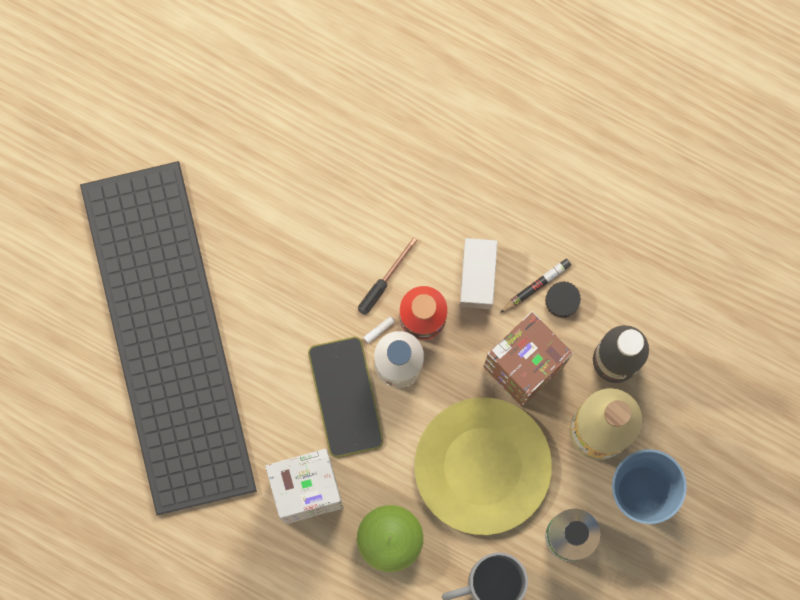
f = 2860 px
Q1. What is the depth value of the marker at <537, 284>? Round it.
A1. 3.6 metres.

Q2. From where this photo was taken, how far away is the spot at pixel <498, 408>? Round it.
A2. 3.6 metres.

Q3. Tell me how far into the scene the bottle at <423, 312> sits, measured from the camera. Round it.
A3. 3.5 metres.

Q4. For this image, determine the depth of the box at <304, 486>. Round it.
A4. 3.4 metres.

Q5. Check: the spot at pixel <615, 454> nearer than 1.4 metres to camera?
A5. No.

